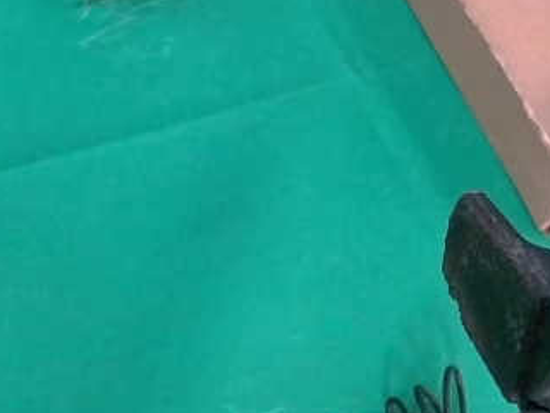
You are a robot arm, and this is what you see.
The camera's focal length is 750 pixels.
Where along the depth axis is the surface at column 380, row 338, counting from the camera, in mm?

378 mm

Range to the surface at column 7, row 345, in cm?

33.3 cm

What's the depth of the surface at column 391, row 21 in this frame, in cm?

47.3 cm

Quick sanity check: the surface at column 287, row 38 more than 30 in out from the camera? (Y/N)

N

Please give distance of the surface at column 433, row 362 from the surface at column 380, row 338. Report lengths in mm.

27 mm

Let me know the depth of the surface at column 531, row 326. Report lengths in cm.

12.4 cm

